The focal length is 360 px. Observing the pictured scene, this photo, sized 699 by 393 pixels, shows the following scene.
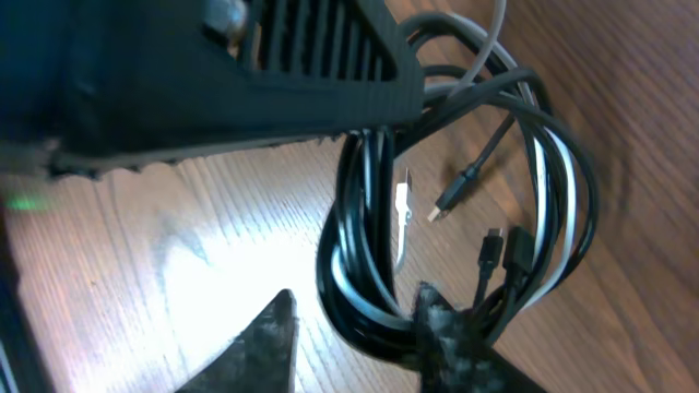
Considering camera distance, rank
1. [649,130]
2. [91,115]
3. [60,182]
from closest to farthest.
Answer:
[91,115] → [649,130] → [60,182]

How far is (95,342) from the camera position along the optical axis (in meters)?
0.294

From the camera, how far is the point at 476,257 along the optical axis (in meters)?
0.223

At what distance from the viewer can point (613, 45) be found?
215 millimetres

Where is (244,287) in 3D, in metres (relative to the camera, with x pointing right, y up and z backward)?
(-0.076, -0.069, -0.263)

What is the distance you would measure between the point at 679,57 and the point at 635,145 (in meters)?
0.057

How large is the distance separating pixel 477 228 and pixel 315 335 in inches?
5.19

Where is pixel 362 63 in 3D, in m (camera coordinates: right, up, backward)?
(0.003, 0.028, -0.076)

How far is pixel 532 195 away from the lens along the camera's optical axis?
0.717 feet

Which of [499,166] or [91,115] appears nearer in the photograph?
[91,115]

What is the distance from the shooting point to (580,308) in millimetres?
206

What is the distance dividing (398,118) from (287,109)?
4.0 cm

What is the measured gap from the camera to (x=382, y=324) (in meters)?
0.099

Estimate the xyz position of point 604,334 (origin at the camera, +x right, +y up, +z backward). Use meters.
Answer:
(0.149, -0.081, -0.202)

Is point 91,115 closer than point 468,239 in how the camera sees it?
Yes

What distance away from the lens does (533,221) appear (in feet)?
0.712

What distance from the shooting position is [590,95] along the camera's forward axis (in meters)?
0.216

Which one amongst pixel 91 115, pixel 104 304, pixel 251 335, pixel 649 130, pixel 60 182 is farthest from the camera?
pixel 60 182

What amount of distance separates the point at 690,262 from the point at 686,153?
62 millimetres

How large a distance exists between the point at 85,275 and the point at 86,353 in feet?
0.211

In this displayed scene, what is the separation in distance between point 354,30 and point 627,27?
0.230 meters

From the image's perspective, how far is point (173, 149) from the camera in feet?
0.125
